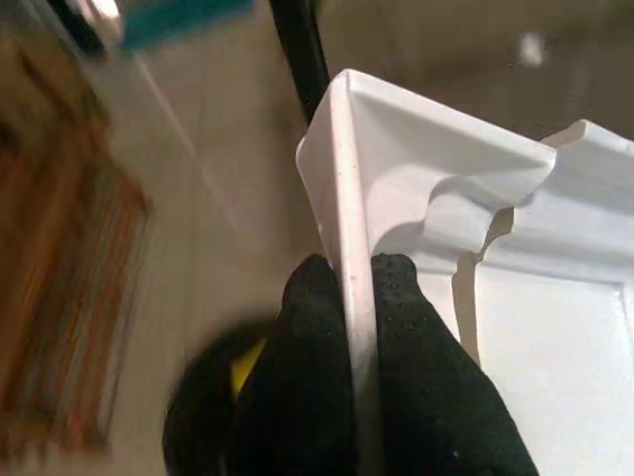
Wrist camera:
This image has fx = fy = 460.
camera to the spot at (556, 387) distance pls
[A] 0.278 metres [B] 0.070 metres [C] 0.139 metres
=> [C] 0.139 metres
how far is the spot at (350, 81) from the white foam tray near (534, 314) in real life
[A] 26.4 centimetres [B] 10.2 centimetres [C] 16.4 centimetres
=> [B] 10.2 centimetres
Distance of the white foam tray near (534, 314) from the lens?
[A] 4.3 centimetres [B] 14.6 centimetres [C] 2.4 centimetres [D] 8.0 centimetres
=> [B] 14.6 centimetres
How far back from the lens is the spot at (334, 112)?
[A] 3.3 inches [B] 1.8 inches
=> [A] 3.3 inches
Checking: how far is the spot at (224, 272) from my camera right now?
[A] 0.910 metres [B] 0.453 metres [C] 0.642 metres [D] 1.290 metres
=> [A] 0.910 metres
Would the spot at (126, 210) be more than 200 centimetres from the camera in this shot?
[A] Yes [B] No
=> [B] No
